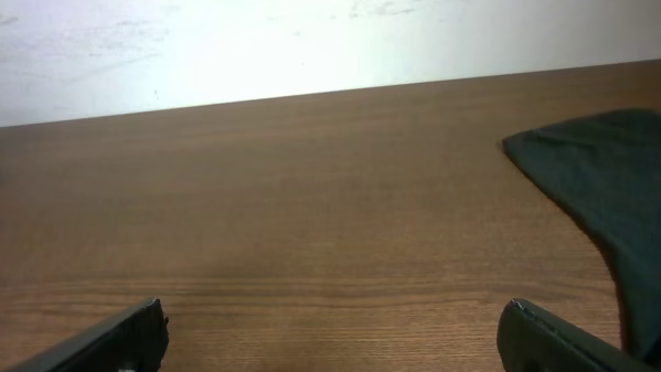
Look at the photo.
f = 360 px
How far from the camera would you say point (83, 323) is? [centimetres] That's 29.8 centimetres.
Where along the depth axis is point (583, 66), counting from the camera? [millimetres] Around 597 millimetres.
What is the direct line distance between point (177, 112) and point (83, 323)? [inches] ~16.5 inches
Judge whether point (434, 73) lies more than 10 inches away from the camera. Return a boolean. True
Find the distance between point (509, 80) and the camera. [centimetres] Point (509, 80) sits about 57.0 centimetres away.
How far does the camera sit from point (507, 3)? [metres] 0.537 metres, roughly.
